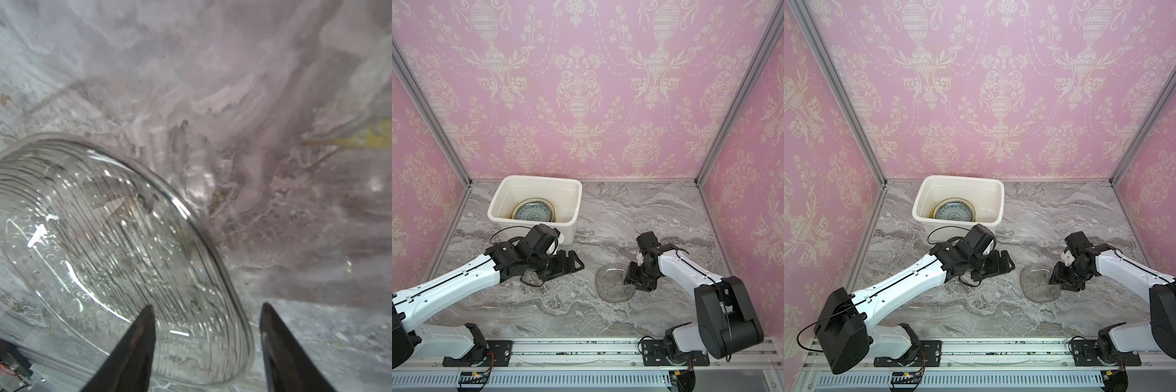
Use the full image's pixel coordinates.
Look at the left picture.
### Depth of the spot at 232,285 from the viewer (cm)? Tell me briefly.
The distance from the camera to the spot at 232,285 is 10.8 centimetres.

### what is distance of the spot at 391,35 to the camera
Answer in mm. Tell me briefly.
The spot at 391,35 appears at a camera distance of 48 millimetres.

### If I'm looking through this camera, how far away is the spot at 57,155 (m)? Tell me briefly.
The camera sees the spot at 57,155 at a depth of 0.110 metres.

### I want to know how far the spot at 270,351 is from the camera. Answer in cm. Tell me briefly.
Relative to the camera, the spot at 270,351 sits at a depth of 8.0 centimetres.

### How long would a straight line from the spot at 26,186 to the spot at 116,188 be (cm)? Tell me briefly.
distance from the spot at 26,186 to the spot at 116,188 is roughly 6.8 centimetres

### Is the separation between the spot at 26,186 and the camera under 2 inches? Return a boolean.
false

